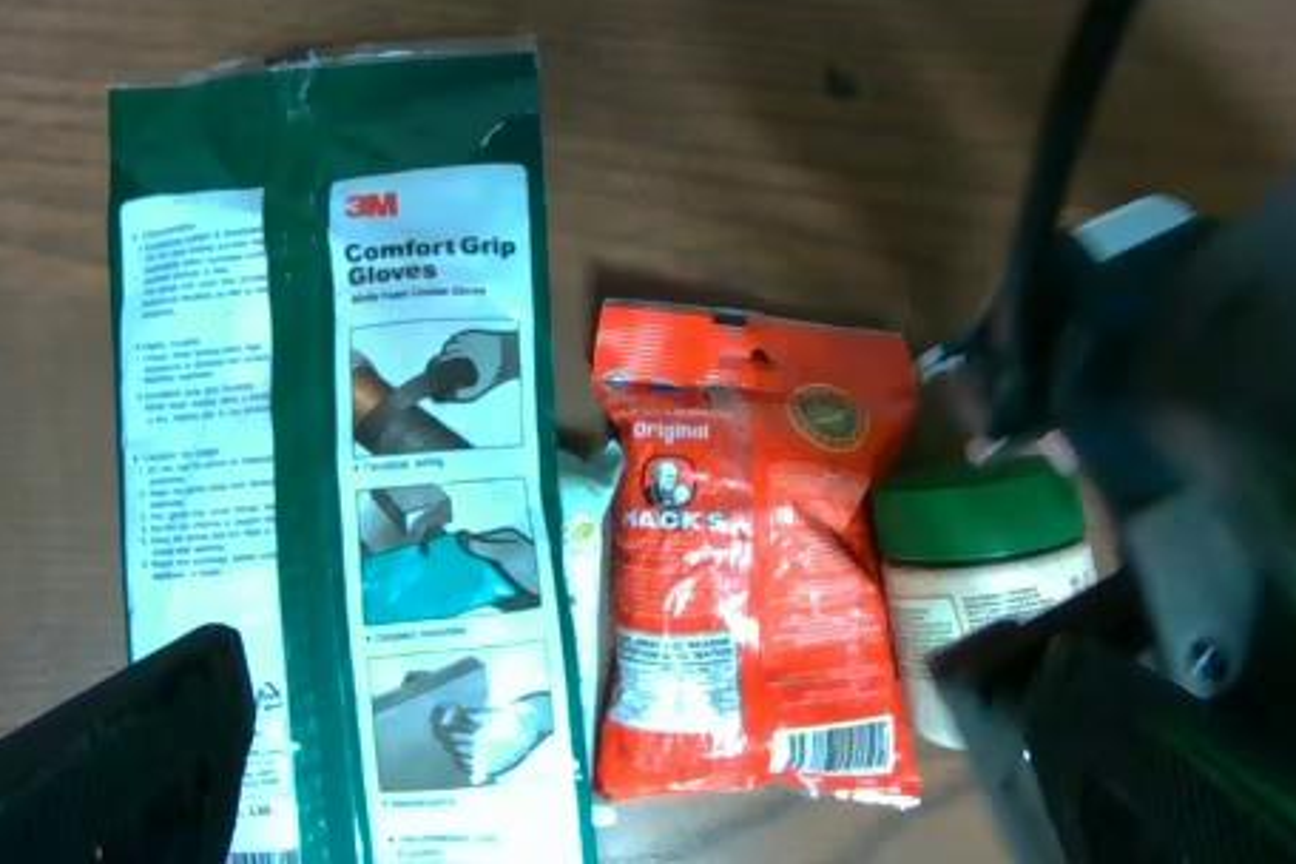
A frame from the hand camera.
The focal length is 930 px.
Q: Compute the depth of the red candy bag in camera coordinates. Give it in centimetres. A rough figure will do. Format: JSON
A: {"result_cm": 29}
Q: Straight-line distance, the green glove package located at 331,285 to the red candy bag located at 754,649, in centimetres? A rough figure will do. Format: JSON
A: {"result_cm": 17}
